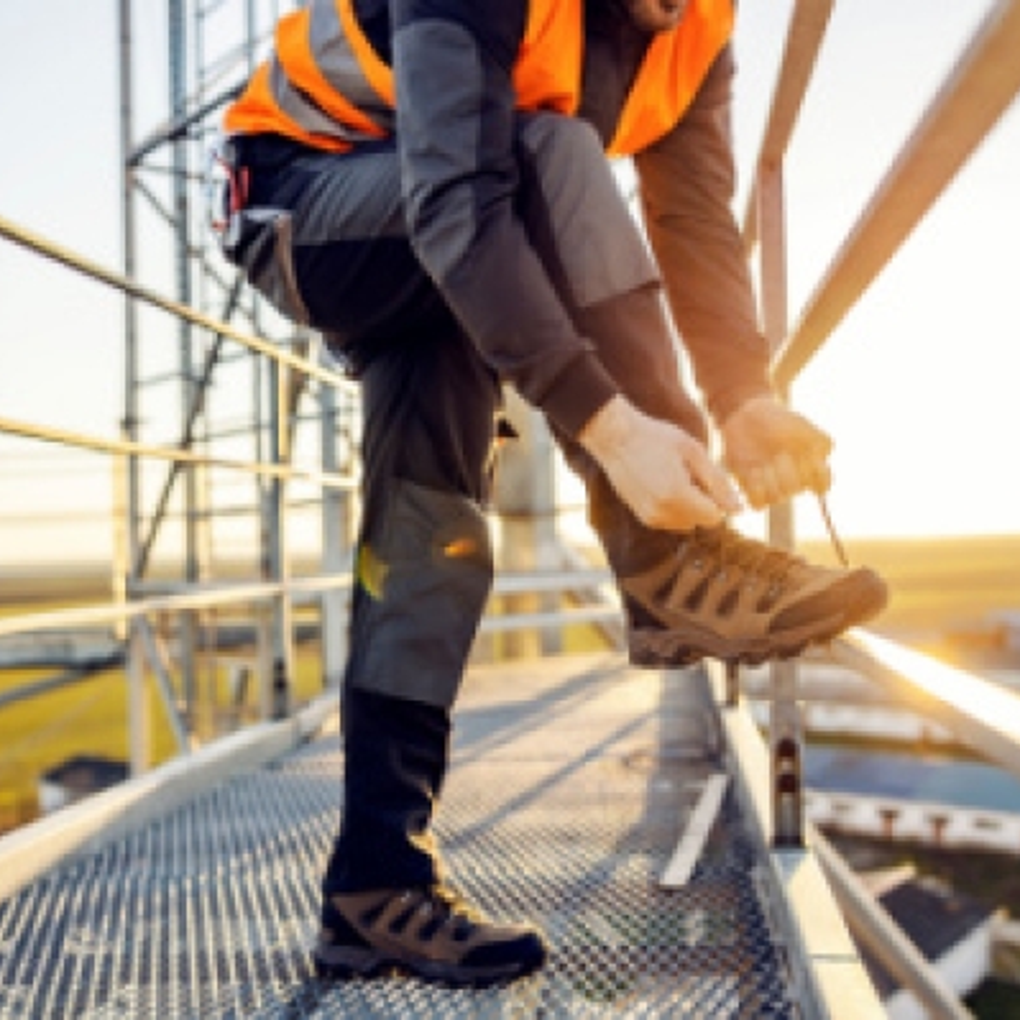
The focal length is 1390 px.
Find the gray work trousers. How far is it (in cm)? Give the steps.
Location: (443, 438)
Edges: (397, 883), (527, 116)
Size in the image = sqrt((527 - 397)**2 + (883 - 116)**2) = 778 px
True size ~ 88.3 cm
Depth = focal length * true size / size in the image = 1390 * 88.3 / 778 = 157.8 cm
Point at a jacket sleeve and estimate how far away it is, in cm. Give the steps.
Location: (706, 246)
Edges: (719, 54), (727, 415)
Size in the image = sqrt((727 - 719)**2 + (415 - 54)**2) = 361 px
True size ~ 45.5 cm
Depth = focal length * true size / size in the image = 1390 * 45.5 / 361 = 175.2 cm
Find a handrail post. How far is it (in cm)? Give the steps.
Location: (778, 522)
Edges: (773, 159), (788, 844)
Size in the image = sqrt((788 - 773)**2 + (844 - 159)**2) = 685 px
True size ~ 91.3 cm
Depth = focal length * true size / size in the image = 1390 * 91.3 / 685 = 185.3 cm
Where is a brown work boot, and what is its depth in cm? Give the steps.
Location: (740, 602)
Edges: (627, 607), (888, 594)
Size in the image = sqrt((888 - 627)**2 + (607 - 594)**2) = 261 px
True size ~ 26.8 cm
Depth = focal length * true size / size in the image = 1390 * 26.8 / 261 = 142.7 cm
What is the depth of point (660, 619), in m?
1.471
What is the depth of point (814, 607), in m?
1.359
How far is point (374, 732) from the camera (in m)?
1.569
